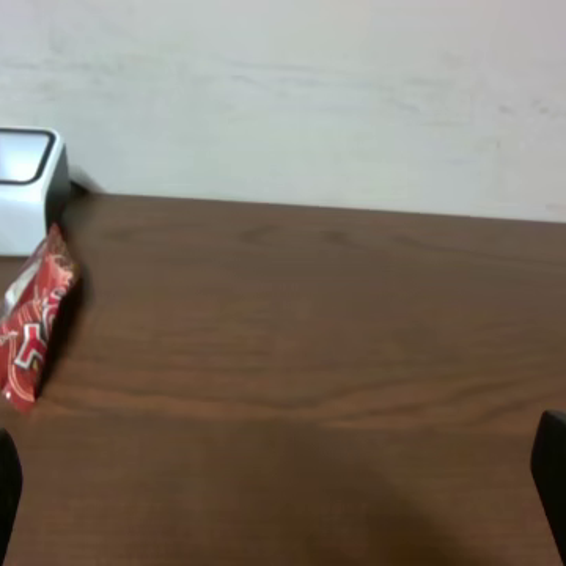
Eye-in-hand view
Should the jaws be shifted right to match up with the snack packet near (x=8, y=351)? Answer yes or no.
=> No.
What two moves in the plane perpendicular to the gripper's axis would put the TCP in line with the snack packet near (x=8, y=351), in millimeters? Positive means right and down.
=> (-161, 101)
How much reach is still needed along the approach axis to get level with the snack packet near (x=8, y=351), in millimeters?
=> 198
